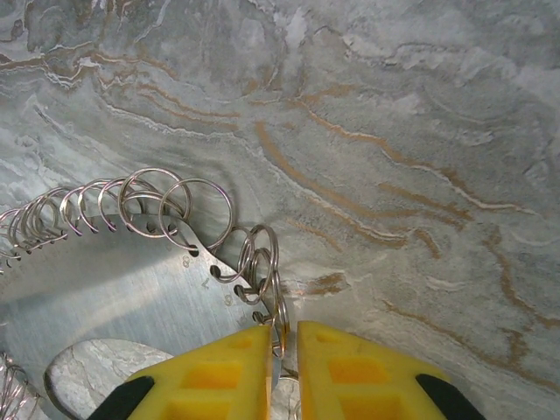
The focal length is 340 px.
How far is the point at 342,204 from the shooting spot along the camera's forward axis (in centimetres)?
9.3

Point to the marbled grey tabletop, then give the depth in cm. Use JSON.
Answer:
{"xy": [420, 131], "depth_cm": 8.1}

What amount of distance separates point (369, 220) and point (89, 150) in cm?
11.2

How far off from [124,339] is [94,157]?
2.96 inches

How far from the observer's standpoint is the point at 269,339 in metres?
0.088

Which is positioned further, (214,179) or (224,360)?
(214,179)

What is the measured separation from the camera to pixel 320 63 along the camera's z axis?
89mm

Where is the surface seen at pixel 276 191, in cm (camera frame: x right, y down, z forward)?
(-0.1, -0.6, 10.1)

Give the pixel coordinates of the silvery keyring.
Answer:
(132,298)

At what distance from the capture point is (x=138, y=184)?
12.3cm

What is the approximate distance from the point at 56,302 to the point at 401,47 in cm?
16.8

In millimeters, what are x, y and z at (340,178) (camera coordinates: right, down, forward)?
(16, -8, 92)

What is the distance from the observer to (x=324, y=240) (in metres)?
0.096

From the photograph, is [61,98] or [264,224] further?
[61,98]

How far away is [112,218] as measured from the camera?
0.129 meters

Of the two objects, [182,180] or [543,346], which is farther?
[182,180]

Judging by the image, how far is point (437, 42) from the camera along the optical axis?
0.253 feet

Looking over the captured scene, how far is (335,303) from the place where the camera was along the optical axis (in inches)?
3.85

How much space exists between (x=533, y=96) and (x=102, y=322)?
163mm
